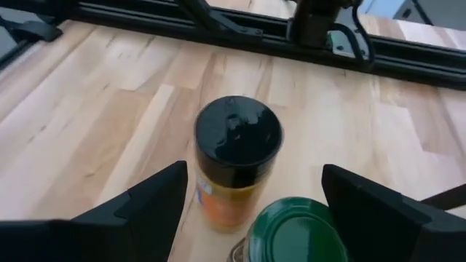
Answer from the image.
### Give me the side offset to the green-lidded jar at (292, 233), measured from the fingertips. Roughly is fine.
That's 1 centimeter to the right.

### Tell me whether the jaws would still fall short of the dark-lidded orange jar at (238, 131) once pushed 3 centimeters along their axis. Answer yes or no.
no

